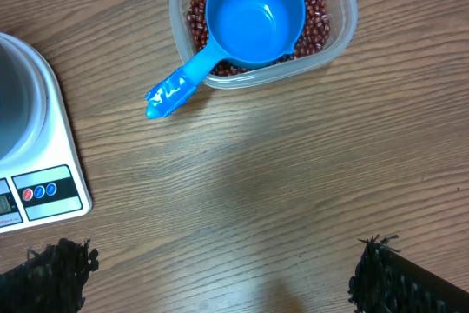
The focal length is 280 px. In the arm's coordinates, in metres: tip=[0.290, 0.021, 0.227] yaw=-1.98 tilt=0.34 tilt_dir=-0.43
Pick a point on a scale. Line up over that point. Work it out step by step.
Scale: at (29, 175)
Going straight down, the gripper lands at: (225, 168)
Error right in the image ≈ -0.220 m
Error up in the image ≈ -0.006 m
Image right, in the arm's axes = (cos(yaw), sin(yaw)) = (cos(-1.98), sin(-1.98)) = (-0.398, -0.917)
Image up, in the arm's axes = (-sin(yaw), cos(yaw)) = (0.917, -0.398)
Move = error right × image right + error up × image up = -0.220 × (-0.398, -0.917) + (-0.006) × (0.917, -0.398) = (0.082, 0.204) m
New position = tip + move = (0.290, 0.021) + (0.082, 0.204) = (0.372, 0.225) m
Distance to move = √(0.082² + 0.204²) = 0.220 m
Lined up to begin with (within 0.02 m)? 0.220 ≥ 0.02, so no
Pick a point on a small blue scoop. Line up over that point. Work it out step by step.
Small blue scoop: at (249, 30)
Going straight down, the gripper lands at: (225, 168)
Error right in the image ≈ 0.024 m
Error up in the image ≈ 0.139 m
Image right, in the arm's axes = (cos(yaw), sin(yaw)) = (cos(-1.98), sin(-1.98)) = (-0.398, -0.917)
Image up, in the arm's axes = (-sin(yaw), cos(yaw)) = (0.917, -0.398)
Move = error right × image right + error up × image up = 0.024 × (-0.398, -0.917) + 0.139 × (0.917, -0.398) = (0.118, -0.077) m
New position = tip + move = (0.290, 0.021) + (0.118, -0.077) = (0.408, -0.056) m
Distance to move = √(0.118² + (-0.077)²) = 0.141 m
Lined up to begin with (within 0.02 m)? 0.141 ≥ 0.02, so no
